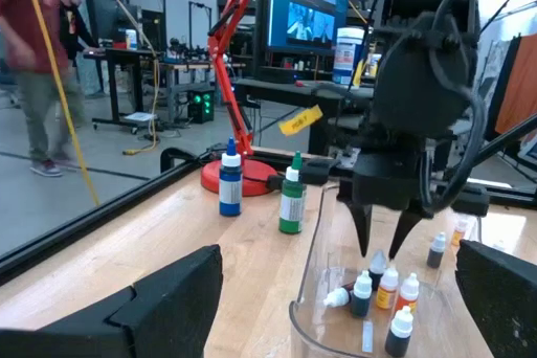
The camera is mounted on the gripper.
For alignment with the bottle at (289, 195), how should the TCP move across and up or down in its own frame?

Left: 3.3 centimetres, down: 10.7 centimetres

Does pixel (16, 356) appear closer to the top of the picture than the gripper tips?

No

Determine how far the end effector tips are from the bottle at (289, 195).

Roughly 35.6 centimetres

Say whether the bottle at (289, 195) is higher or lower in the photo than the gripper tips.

Higher

